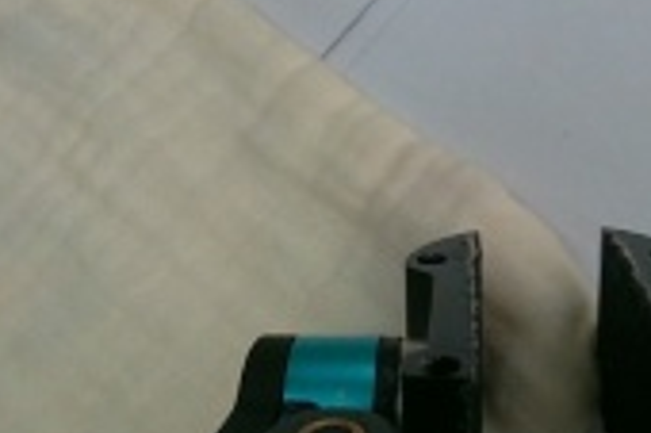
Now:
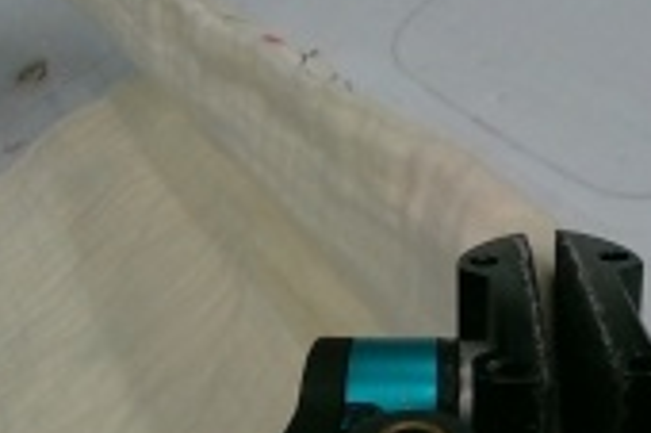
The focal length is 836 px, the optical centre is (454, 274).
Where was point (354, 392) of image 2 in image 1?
on the gripper
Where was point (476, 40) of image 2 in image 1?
out of view
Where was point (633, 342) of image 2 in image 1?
on the gripper
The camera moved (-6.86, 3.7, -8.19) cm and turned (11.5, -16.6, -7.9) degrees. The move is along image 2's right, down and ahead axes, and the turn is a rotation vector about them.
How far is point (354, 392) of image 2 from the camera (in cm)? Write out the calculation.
In image 1: it moves with the camera, so can't triangulate
Estimated depth ≈ 8.2 cm
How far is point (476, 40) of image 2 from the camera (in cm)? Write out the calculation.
In image 1: out of view, so can't triangulate
Estimated depth ≈ 28.8 cm
